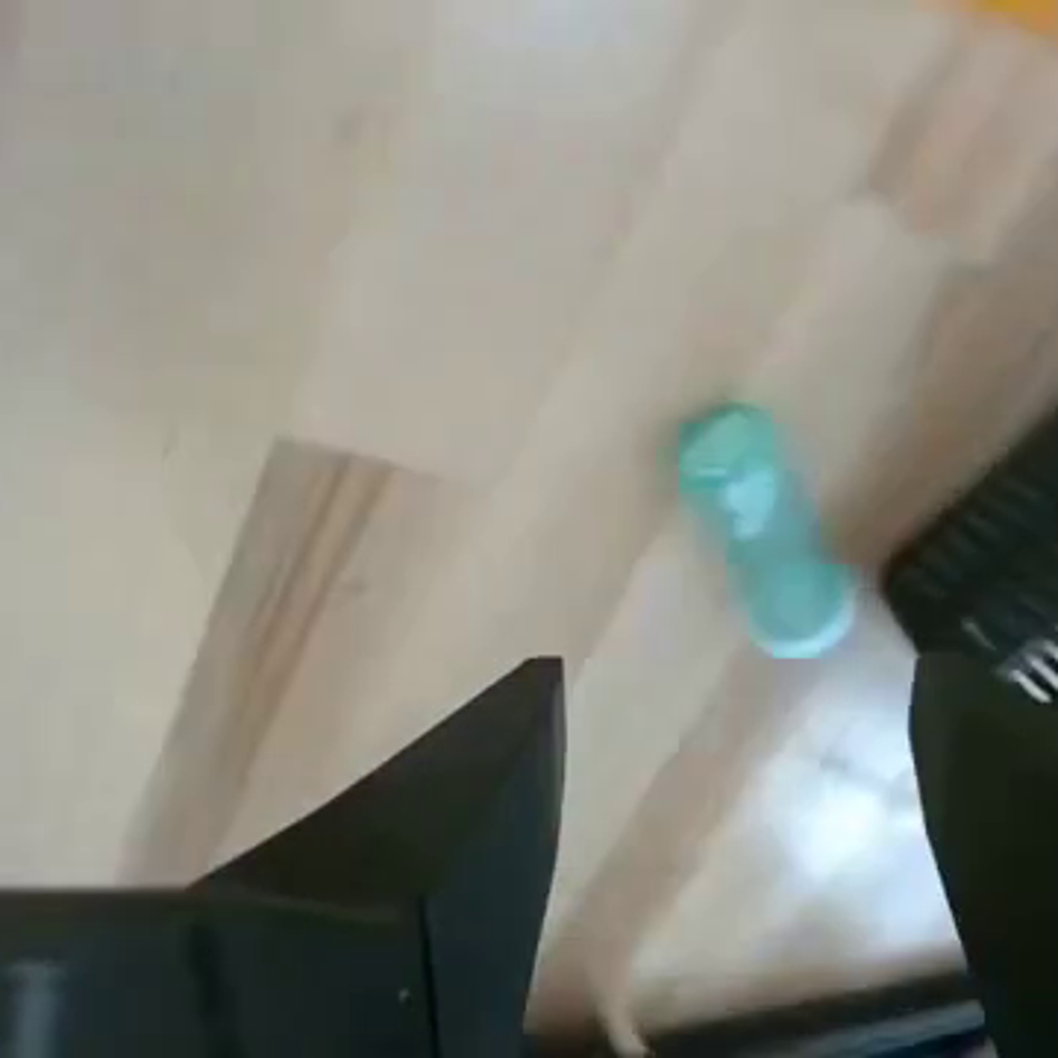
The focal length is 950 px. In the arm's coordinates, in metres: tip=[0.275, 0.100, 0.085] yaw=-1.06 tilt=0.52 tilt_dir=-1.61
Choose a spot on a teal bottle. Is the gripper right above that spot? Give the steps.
Teal bottle: pixel (753, 530)
Going straight down, the gripper lands at: (476, 370)
Gap right in the image ≈ 0.060 m
Gap up in the image ≈ -0.051 m
Image right, in the arm's axes = (cos(yaw), sin(yaw)) = (cos(-1.06), sin(-1.06)) = (0.489, -0.872)
Image up, in the arm's axes = (-sin(yaw), cos(yaw)) = (0.872, 0.489)
Move = gap right × image right + gap up × image up = 0.060 × (0.489, -0.872) + (-0.051) × (0.872, 0.489) = (-0.015, -0.077) m
Goal = tip + move = (0.275, 0.100) + (-0.015, -0.077) = (0.260, 0.023) m
Length of the move = √((-0.015)² + (-0.077)²) = 0.078 m
Lined up (within 0.02 m)? 0.078 ≥ 0.02, so no
